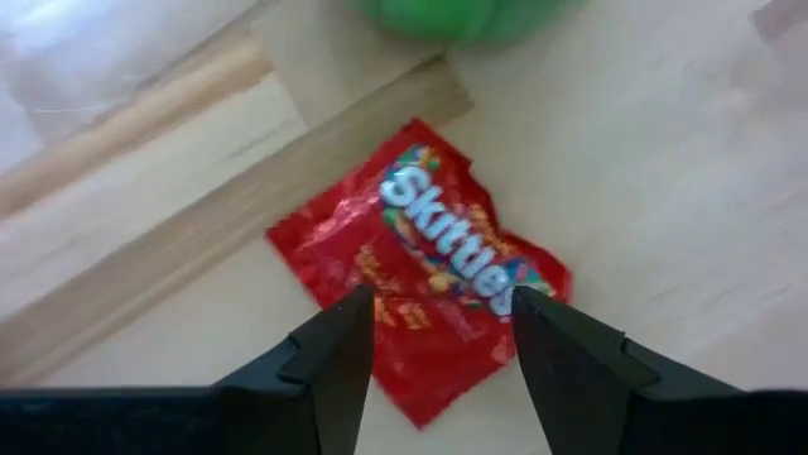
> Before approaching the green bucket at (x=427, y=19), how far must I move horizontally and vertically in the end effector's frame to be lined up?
0.5 centimeters left, 7.3 centimeters up
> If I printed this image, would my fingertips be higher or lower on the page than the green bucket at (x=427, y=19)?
lower
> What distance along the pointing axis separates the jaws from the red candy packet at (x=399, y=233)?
2.5 centimeters
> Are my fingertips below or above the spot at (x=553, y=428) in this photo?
above
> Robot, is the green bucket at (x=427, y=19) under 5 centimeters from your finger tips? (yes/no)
no
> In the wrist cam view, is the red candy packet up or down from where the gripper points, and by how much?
1.1 centimeters up
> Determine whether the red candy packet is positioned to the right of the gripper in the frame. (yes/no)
no
